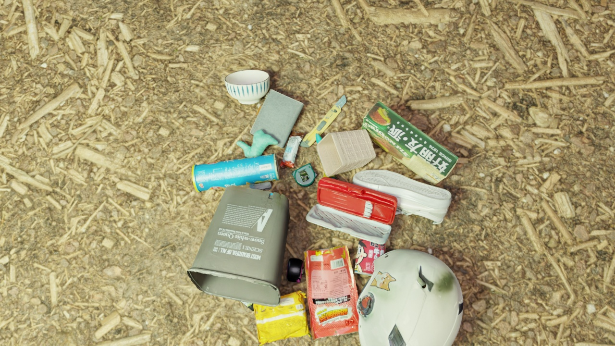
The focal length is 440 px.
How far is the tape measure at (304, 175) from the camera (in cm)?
112.9
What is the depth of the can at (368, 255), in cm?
106.0
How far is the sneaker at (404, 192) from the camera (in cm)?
108.9
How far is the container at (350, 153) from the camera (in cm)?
109.4
